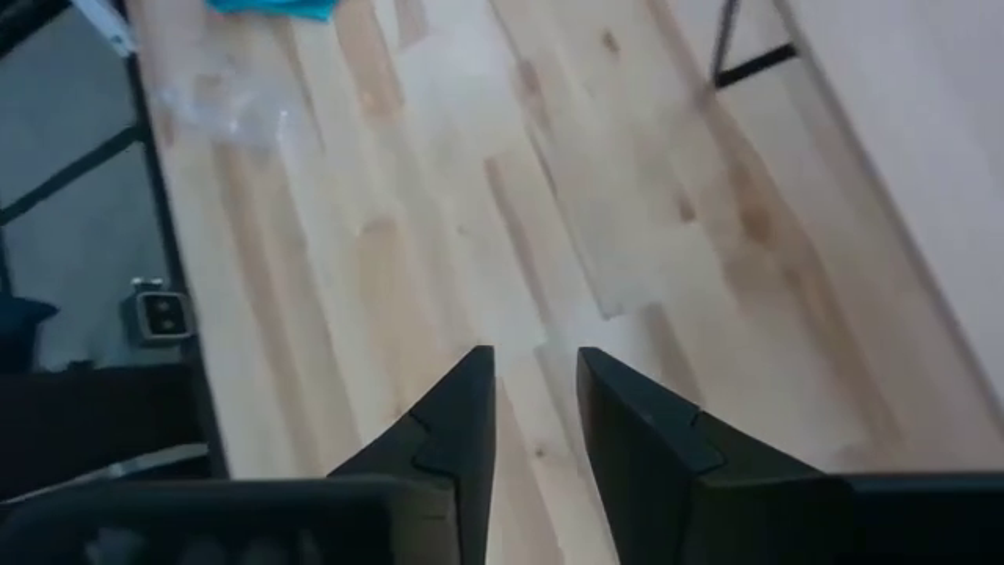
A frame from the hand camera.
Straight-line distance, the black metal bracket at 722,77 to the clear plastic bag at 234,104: 446 mm.
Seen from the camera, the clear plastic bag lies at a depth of 502 mm.
